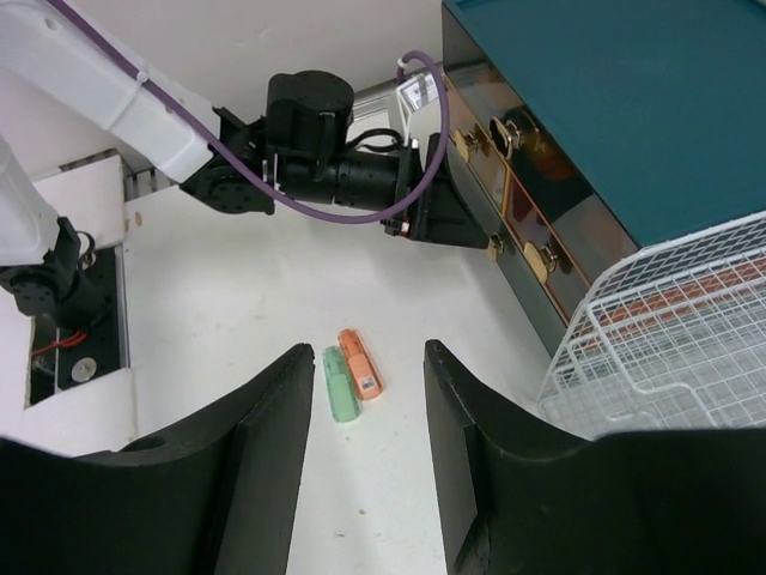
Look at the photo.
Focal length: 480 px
Q1. When swapping the orange highlighter near (365,377) and the gold knob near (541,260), which object travels toward the left of the frame: the orange highlighter near (365,377) or the gold knob?
A1. the gold knob

Q2. Looking at this photo, which side of the green highlighter near (344,404) holds the gold knob, right or left?
A2. right

Q3. Scanning the photo from top to bottom, do you reach the gold knob before the orange highlighter near (365,377)?
A3. yes

